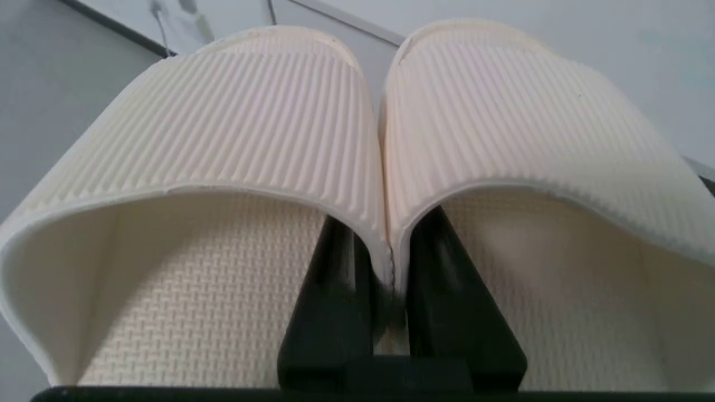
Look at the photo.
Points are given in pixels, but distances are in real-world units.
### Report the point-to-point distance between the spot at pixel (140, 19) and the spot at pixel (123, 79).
That's roughly 42.6 cm.

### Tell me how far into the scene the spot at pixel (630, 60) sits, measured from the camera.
Approximately 30.5 cm.

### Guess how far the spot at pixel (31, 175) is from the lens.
The depth is 119.8 cm.

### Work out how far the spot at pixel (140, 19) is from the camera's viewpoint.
Its depth is about 84.5 cm.

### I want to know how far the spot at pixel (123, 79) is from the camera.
Maybe 118.4 cm.

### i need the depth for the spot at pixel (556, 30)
Maybe 32.6 cm.

